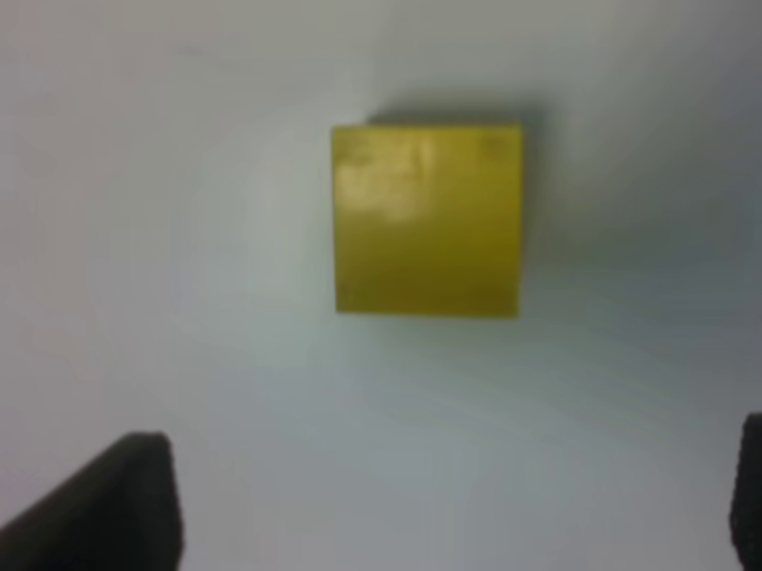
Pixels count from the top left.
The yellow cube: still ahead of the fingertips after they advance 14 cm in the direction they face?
No
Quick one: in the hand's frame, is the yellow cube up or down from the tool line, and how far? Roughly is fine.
Target offset 2 cm up.
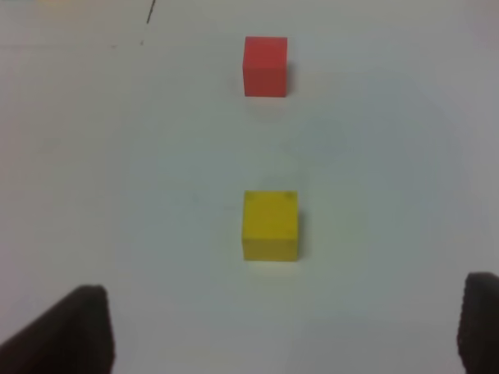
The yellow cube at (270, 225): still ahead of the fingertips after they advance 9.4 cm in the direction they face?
Yes
